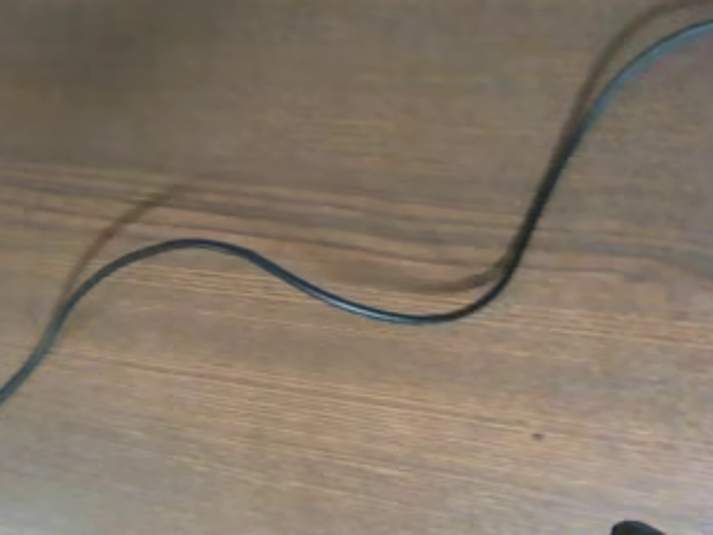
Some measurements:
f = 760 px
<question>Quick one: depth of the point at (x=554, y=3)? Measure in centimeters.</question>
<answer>39.8 centimeters</answer>
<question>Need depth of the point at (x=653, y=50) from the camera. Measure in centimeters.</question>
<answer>38.4 centimeters</answer>
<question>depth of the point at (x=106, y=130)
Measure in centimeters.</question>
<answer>41.9 centimeters</answer>
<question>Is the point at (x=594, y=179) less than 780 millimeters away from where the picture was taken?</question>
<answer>Yes</answer>
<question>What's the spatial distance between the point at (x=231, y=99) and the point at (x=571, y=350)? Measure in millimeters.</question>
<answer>216 millimeters</answer>
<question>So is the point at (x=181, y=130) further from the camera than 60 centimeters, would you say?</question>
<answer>No</answer>
